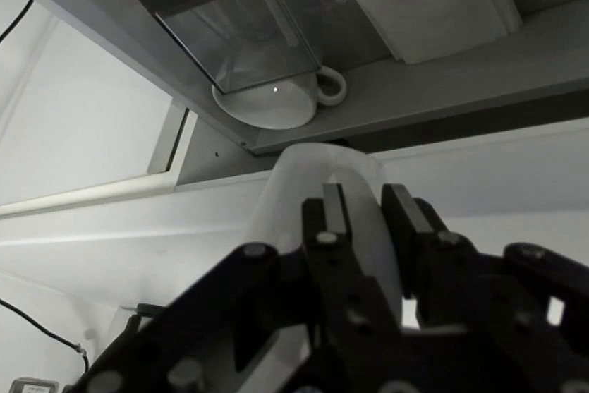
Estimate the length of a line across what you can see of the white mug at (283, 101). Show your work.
Actual size ≈ 11.9 cm
Edge pixels: (226, 112), (346, 90)
Size in the image = √((346 − 226)² + (112 − 90)²) = 122 px
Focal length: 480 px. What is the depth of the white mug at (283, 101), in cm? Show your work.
Distance = focal length × actual size ÷ size in the image = 480 × 11.9 ÷ 122 = 46.8 cm
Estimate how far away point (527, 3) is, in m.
0.35
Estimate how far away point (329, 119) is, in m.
0.45
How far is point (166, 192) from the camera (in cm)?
44.8
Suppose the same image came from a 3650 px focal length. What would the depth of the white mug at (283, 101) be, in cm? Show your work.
Distance = focal length × actual size ÷ size in the image = 3650 × 11.9 ÷ 122 = 356.0 cm
